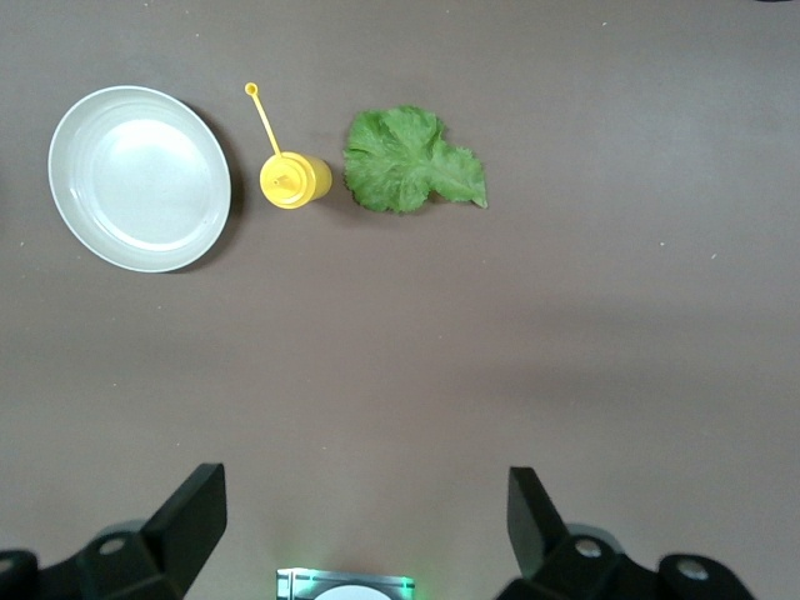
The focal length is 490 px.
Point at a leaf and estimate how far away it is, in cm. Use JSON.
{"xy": [398, 159], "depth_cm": 53.4}
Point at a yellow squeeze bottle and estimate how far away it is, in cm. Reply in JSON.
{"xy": [295, 180], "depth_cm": 40.3}
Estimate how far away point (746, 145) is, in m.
0.536
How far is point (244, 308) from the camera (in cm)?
58.6
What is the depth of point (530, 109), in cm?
52.9
